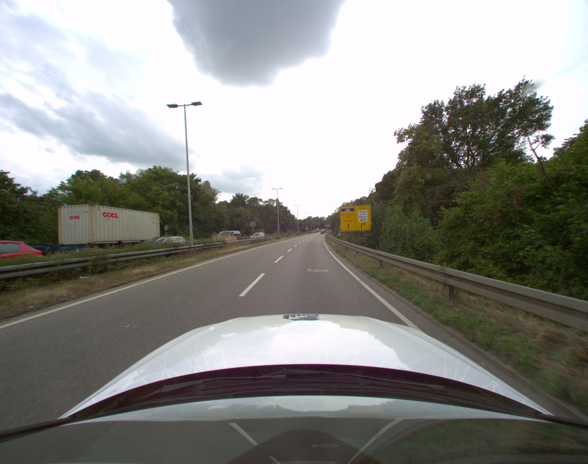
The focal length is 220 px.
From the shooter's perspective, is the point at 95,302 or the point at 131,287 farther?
the point at 131,287

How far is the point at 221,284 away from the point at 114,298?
96.0 inches

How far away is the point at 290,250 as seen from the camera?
1914 centimetres

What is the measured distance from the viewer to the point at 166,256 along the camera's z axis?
37.5 feet

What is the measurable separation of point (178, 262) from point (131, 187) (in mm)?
37158

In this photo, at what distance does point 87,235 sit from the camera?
46.9 ft

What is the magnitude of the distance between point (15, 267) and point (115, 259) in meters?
2.87

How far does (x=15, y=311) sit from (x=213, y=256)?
9162 millimetres

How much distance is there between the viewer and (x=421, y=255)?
1327 centimetres

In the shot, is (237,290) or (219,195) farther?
(219,195)

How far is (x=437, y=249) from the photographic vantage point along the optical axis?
1173cm

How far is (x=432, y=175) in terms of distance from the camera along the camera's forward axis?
23.1 meters

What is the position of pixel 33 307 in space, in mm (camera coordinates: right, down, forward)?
(-5150, 1480, 4275)

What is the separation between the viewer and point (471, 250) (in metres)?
8.35

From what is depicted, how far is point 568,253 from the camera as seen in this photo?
5272 mm

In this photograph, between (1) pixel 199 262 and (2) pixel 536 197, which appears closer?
(2) pixel 536 197

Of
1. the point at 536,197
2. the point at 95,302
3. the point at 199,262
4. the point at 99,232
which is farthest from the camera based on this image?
the point at 99,232

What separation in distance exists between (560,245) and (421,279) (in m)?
3.46

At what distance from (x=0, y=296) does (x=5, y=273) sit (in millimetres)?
587

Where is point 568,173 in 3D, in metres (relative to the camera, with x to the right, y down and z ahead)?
(7.07, -1.48, 5.74)

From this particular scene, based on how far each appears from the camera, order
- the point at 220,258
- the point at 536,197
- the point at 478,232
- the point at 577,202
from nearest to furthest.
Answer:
1. the point at 577,202
2. the point at 536,197
3. the point at 478,232
4. the point at 220,258

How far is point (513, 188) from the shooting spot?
749 cm

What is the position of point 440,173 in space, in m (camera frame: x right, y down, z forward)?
(14.16, -5.62, 21.88)
